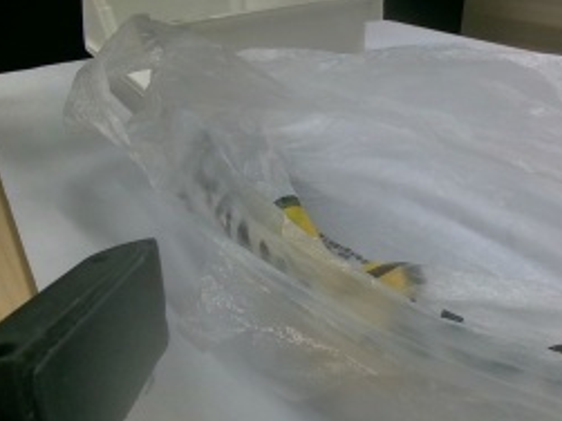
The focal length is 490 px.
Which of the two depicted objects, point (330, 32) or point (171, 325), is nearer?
point (171, 325)

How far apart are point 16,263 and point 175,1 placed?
44.1 centimetres

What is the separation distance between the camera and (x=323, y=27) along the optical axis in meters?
0.40

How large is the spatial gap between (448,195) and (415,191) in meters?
0.02

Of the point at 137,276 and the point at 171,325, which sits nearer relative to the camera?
the point at 137,276

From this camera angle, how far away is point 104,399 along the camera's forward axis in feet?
0.23

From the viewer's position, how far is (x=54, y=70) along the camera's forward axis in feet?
1.93

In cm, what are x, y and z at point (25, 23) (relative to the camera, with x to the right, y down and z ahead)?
(-50.9, -37.8, 107.8)

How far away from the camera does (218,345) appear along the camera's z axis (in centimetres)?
19.6

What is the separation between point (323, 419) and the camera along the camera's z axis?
0.16 m

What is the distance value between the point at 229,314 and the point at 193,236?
0.227ft

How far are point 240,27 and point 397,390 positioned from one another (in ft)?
0.96

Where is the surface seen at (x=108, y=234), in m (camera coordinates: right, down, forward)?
(-0.092, 0.013, 0.280)

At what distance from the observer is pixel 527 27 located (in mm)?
1478

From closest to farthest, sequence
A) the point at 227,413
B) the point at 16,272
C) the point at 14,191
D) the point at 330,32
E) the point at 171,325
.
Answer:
the point at 227,413 < the point at 171,325 < the point at 16,272 < the point at 14,191 < the point at 330,32

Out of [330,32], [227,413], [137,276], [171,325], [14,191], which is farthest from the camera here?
[330,32]

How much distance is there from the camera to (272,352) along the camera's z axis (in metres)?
0.19

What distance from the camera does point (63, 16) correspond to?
3.596 feet

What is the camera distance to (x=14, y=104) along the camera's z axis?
0.49 meters

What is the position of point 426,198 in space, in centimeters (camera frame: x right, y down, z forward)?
(8.2, -0.7, 26.6)

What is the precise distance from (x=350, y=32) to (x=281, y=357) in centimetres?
32.0

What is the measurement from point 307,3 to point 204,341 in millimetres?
288

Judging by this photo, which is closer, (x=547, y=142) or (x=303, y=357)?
(x=303, y=357)
